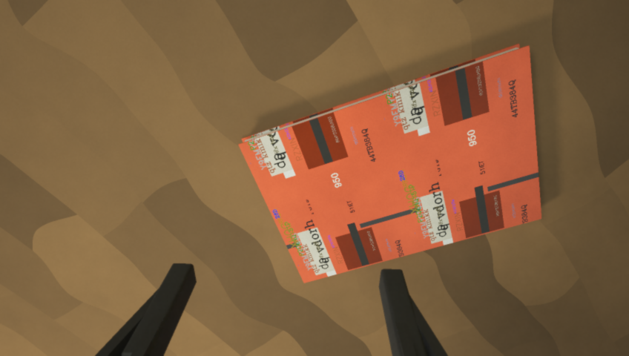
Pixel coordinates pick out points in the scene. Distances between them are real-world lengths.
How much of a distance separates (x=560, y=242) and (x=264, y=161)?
235mm

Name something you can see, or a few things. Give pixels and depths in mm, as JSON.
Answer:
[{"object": "book", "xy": [404, 167], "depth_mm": 227}]

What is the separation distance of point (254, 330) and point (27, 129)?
230mm

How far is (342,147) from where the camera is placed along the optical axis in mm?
221

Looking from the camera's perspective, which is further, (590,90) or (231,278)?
(231,278)

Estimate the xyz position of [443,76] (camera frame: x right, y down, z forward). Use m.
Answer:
(0.075, -0.059, 0.202)

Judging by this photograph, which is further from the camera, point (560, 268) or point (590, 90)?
point (560, 268)

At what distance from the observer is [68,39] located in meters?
0.20

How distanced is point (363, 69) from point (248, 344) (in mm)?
259

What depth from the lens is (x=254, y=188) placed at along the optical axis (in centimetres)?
24.7

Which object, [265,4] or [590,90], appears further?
[590,90]

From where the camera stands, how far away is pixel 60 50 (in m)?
0.21

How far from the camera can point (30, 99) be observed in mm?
218

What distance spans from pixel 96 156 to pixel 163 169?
1.77 inches

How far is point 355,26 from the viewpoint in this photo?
0.20m

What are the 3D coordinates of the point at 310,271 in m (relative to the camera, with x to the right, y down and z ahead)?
(-0.003, 0.071, 0.265)

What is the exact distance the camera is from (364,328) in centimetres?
30.9

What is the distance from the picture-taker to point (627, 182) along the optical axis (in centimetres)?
24.6
